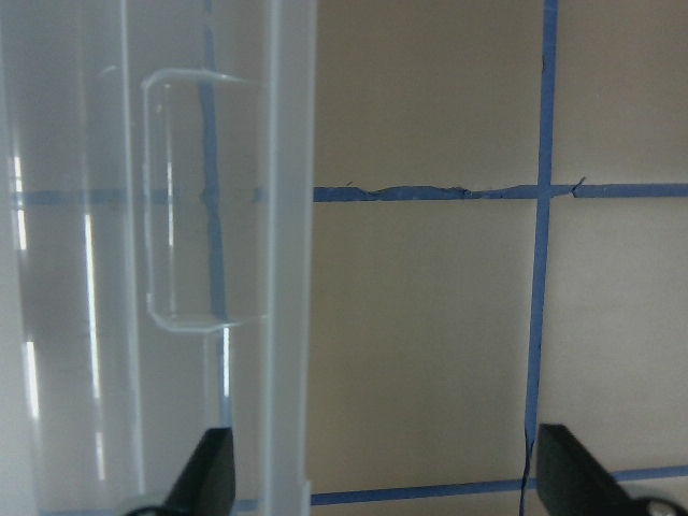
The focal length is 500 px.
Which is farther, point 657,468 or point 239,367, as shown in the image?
point 657,468

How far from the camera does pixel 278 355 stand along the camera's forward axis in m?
0.370

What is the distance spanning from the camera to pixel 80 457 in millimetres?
367

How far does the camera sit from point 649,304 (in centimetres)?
39.3

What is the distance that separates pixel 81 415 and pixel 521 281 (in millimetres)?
342

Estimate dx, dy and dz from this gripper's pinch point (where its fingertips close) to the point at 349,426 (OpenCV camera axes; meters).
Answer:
(-0.011, 0.073, 0.226)

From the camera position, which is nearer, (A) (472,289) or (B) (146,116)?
(B) (146,116)

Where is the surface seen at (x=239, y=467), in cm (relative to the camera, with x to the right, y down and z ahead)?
(-8.6, 16.3, 38.2)

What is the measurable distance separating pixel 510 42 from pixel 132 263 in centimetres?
30.6

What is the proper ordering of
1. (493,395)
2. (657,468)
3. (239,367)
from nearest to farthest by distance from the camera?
(239,367) < (493,395) < (657,468)

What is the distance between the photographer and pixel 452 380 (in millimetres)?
387

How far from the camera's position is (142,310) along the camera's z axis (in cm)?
35.3

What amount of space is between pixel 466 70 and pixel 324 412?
27.2 cm

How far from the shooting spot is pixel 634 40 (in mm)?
356

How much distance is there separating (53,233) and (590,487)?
349 millimetres

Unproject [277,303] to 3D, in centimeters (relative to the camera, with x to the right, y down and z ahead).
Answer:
(-5.3, 3.6, 36.3)

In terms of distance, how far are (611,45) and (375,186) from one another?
0.197 m

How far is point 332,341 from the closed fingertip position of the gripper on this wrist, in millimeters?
214

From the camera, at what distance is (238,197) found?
34.7cm

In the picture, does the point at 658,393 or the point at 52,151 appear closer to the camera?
the point at 52,151

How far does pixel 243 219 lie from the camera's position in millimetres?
350

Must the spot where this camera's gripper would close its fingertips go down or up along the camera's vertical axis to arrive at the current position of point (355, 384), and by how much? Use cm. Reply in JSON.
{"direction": "down", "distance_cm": 3.9}

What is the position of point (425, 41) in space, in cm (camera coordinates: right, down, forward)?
(5.1, -14.7, 34.1)

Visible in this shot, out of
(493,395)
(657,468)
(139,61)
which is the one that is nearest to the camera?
(139,61)

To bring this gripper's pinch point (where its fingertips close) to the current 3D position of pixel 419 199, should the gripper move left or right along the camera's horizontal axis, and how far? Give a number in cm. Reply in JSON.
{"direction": "right", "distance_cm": 3.9}

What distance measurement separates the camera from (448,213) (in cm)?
36.4

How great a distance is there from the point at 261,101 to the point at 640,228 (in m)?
0.298
